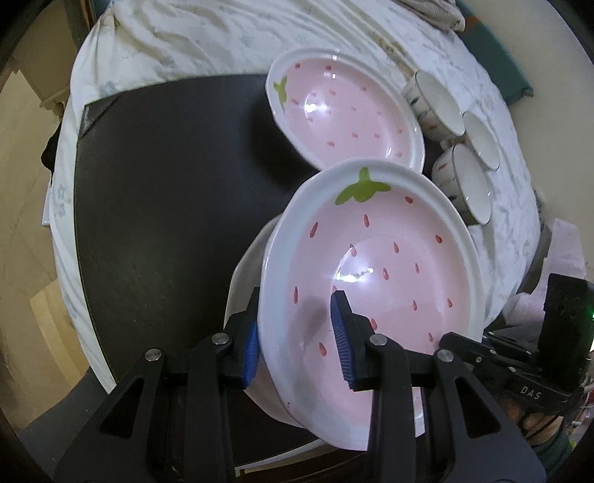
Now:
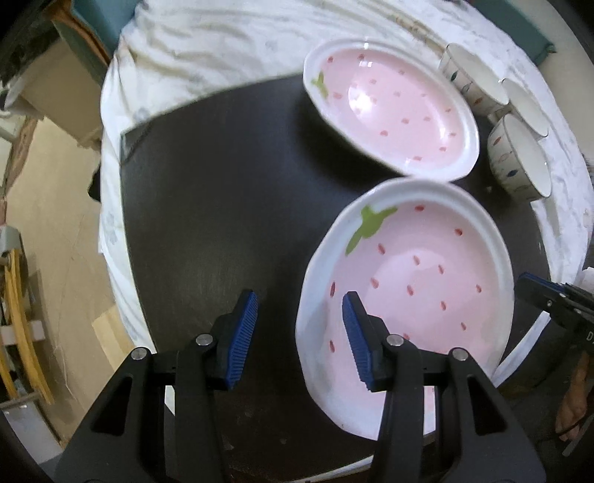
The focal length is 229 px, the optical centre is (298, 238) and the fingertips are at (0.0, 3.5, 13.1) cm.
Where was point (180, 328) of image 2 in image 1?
[120, 311]
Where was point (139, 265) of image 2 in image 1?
[84, 243]
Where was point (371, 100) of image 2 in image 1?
[326, 110]
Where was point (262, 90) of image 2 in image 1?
[225, 84]
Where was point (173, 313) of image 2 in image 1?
[115, 297]
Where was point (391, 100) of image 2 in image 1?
[346, 114]
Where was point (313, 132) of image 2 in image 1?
[264, 133]
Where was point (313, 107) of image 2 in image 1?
[268, 109]
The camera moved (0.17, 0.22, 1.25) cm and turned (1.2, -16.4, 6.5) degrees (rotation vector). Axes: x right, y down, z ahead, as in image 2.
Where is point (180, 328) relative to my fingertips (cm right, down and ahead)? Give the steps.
Same point in image 1: (120, 311)
Lens distortion: too large to triangulate
Depth: about 15.4 cm
Right of the camera: about -9.4 cm
Down from the camera: about 7.1 cm
From the fingertips = (right, down, depth) - fingertips = (-9.4, 7.1, 15.4) - (0.0, 3.5, 13.1) = (-9.4, 3.6, 2.3) cm
Between the fingers? no
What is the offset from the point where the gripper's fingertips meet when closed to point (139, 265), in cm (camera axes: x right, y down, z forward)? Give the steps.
Same point in image 1: (84, 243)
Lens distortion: too large to triangulate
Depth: about 15.9 cm
Right of the camera: about -13.5 cm
Down from the camera: about 2.3 cm
From the fingertips = (right, down, depth) - fingertips = (-13.5, 2.3, 15.9) - (0.0, 3.5, 13.1) = (-13.5, -1.2, 2.8) cm
Between the fingers? no
